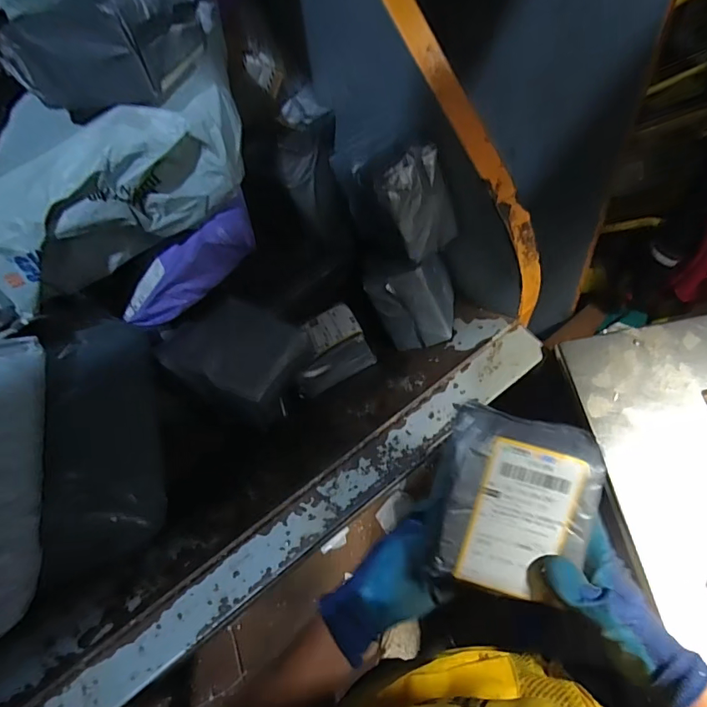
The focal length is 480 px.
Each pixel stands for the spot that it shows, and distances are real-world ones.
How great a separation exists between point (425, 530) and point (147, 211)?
40.2 centimetres

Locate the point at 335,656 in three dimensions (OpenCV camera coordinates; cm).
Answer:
(-1.5, 27.0, 39.4)

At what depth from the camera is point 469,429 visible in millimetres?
377

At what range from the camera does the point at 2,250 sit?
490 millimetres

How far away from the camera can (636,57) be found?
1076 mm

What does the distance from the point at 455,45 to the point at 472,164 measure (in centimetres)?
125.4

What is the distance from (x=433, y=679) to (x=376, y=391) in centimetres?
38.4

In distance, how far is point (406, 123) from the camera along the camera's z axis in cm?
64.5

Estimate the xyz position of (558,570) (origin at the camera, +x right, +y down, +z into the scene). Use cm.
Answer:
(16.5, 17.4, 34.4)

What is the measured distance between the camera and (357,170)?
0.638 m

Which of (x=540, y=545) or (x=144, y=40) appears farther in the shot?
(x=144, y=40)

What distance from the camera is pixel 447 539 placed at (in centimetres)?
37.2

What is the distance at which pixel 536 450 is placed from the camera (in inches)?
14.09

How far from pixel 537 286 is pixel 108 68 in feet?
1.660

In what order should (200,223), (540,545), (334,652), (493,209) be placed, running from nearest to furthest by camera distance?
1. (540,545)
2. (334,652)
3. (200,223)
4. (493,209)

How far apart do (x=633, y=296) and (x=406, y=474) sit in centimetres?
114.3

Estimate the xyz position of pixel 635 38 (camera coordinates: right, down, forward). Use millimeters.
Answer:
(610, -659, 1058)

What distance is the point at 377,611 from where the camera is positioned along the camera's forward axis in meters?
0.411

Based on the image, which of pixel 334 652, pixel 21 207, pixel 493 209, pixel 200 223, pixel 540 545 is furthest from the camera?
pixel 493 209

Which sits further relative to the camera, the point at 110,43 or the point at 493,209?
the point at 493,209

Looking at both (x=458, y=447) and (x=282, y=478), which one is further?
(x=282, y=478)

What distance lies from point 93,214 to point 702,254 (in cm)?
130.1

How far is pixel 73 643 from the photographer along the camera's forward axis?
54.1cm
